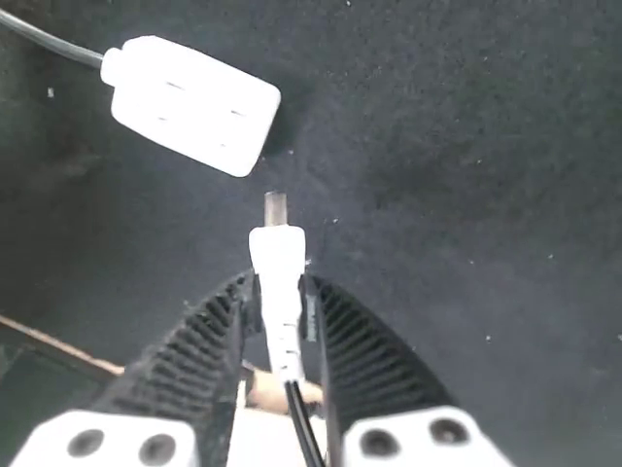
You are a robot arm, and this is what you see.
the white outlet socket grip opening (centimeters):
3.2
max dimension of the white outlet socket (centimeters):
5.8
